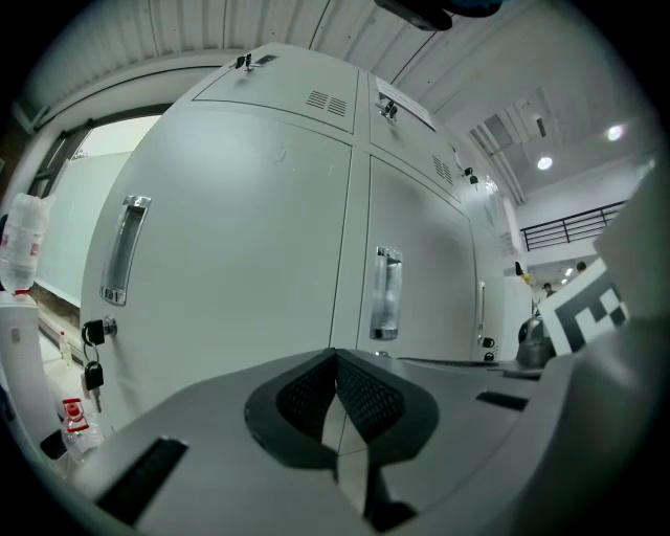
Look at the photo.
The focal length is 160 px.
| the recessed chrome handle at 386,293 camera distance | 182 millimeters. |
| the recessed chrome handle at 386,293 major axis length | 112 millimeters. |
